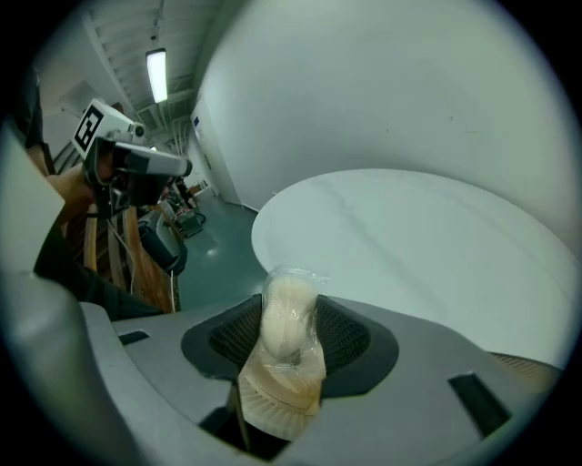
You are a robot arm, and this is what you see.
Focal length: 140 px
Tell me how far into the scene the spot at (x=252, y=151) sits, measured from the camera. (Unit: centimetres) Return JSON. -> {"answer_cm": 121.7}
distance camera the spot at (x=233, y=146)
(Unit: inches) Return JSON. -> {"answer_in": 56.0}
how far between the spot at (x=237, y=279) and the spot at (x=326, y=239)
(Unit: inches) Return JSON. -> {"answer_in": 45.5}
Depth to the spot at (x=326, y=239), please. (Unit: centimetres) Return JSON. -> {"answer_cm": 22.8}
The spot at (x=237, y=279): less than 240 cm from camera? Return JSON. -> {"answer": true}
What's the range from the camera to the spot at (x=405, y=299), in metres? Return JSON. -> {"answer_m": 0.119}
